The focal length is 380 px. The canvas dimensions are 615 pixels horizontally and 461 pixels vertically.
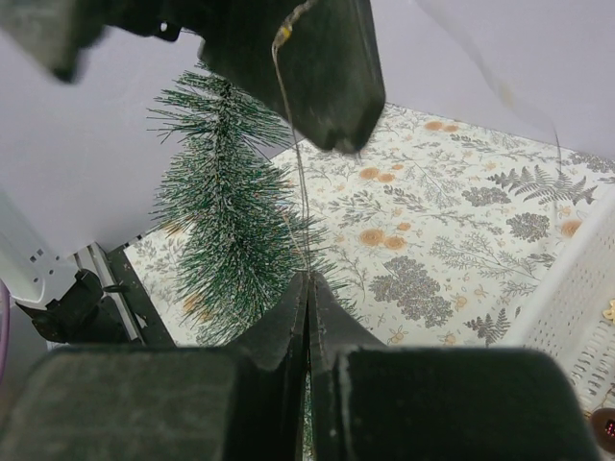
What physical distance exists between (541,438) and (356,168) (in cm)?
75.6

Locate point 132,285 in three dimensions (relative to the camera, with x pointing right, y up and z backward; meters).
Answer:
(-0.329, -0.094, -0.686)

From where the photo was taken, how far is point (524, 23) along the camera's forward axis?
58.9cm

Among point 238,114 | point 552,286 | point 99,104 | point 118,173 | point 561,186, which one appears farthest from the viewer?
point 118,173

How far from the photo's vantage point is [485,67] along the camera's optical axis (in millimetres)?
684

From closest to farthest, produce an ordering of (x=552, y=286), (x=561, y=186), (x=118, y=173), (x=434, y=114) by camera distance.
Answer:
(x=552, y=286) → (x=561, y=186) → (x=118, y=173) → (x=434, y=114)

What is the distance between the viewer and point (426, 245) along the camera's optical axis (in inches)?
22.41

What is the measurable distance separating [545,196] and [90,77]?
0.81 metres

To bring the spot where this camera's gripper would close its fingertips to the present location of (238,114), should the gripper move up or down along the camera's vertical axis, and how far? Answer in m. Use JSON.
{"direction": "up", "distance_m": 0.089}

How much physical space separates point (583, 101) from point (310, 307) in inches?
27.11

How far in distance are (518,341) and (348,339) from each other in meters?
0.30

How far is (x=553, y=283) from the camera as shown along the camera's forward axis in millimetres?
353

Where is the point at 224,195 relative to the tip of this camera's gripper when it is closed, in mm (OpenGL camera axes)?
(-52, 44, -85)

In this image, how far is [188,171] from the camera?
0.753 feet

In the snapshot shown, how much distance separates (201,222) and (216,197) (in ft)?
0.07

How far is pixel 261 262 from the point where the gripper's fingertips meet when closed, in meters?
0.11

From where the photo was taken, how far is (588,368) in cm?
38.4

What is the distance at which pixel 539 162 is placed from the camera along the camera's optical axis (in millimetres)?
643

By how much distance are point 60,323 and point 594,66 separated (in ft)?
2.71

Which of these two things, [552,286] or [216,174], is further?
[552,286]

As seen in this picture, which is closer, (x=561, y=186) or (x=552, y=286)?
(x=552, y=286)

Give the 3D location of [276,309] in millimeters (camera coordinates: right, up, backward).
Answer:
(-10, -20, -102)

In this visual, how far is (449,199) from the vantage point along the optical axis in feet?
2.07

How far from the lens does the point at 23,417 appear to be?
0.100ft

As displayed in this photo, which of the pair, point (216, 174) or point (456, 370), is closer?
point (456, 370)

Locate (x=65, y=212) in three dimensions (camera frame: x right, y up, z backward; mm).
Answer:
(-493, 44, -749)

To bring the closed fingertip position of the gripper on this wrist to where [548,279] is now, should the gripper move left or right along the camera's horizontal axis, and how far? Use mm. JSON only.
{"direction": "right", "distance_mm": 230}
